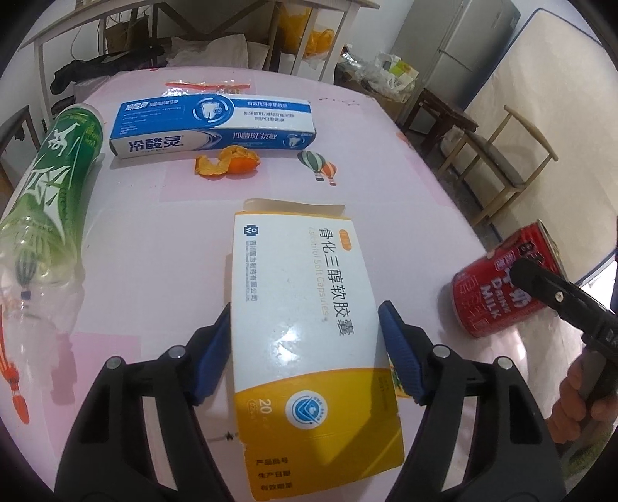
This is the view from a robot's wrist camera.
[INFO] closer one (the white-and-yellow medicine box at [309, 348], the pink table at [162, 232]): white-and-yellow medicine box
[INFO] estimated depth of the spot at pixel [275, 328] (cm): 9.2
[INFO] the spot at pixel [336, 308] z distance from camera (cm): 10.4
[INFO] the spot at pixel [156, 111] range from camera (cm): 15.6
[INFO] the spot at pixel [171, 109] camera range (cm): 16.2
